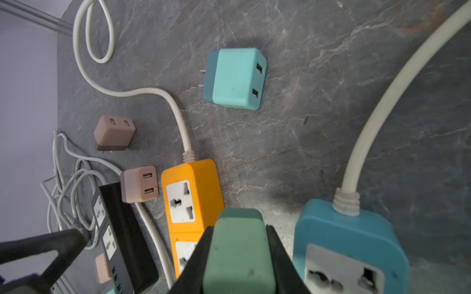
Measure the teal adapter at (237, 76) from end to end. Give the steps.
Actual span: about 4.8 cm
Endpoints: (205, 72), (263, 80)
Span in the image = sqrt((263 - 205)^2 + (80 - 72)^2) = 59 px
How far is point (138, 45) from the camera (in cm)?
25.2
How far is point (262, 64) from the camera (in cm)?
13.1
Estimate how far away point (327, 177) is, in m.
0.115
